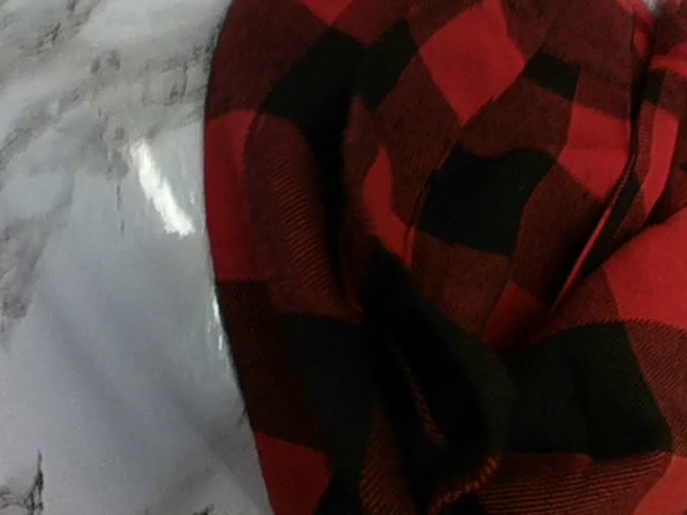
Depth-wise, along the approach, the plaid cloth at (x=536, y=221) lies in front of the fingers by 6 cm.
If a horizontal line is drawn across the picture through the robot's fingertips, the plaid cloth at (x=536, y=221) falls above it.
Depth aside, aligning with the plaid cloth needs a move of 4 cm to the right and 3 cm up.
